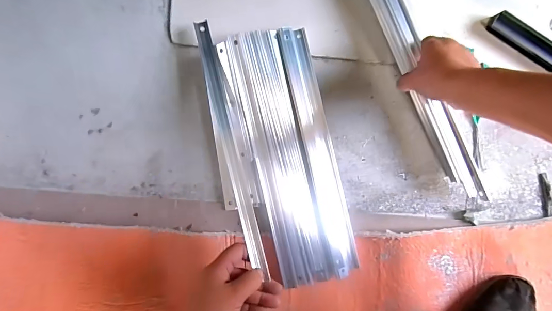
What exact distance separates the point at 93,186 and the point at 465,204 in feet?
1.797

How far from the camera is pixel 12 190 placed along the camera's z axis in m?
0.448

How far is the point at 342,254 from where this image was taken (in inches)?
17.92

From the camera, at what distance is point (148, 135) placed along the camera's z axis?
47.2 centimetres

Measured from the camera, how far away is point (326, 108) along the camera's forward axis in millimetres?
467

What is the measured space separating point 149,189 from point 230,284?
20.0 cm

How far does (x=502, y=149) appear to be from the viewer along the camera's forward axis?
19.24 inches

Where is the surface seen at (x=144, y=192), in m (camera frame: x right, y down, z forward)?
(-0.190, 0.054, 0.473)

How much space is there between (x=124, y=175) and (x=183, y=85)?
6.17 inches

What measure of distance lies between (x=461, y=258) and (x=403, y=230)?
9.9 cm

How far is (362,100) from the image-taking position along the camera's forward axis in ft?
1.568

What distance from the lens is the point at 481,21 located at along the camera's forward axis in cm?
47.5

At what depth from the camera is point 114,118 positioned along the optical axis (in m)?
0.473

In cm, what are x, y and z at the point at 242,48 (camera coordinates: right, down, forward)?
(-4.4, -13.9, 42.6)

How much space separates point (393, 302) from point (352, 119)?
26.9 cm

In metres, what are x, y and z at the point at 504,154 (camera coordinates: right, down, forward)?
(0.342, -0.001, 0.490)

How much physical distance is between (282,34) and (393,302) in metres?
0.407

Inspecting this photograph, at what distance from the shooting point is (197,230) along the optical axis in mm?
468
